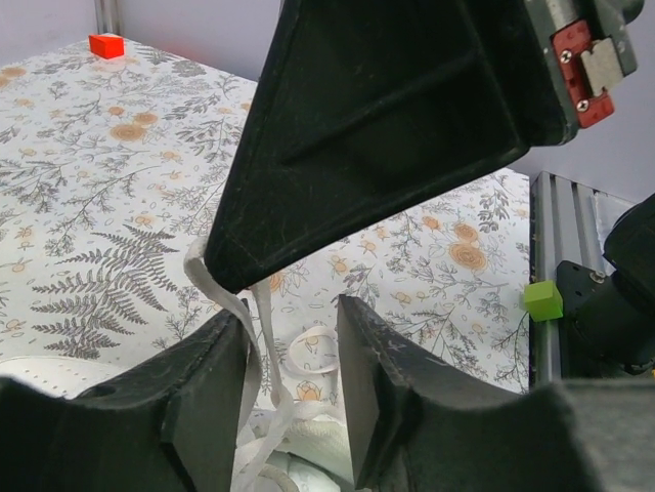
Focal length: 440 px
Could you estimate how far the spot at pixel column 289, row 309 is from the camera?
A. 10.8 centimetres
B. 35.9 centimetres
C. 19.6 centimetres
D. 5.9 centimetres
B
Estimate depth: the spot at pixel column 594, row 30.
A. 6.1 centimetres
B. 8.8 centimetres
B
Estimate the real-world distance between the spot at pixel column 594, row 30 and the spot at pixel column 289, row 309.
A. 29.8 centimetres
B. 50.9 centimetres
A
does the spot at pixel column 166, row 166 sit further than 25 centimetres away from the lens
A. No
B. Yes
B
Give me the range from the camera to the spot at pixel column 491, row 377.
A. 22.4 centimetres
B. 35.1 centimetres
B
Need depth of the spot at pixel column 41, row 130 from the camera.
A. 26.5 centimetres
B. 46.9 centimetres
B
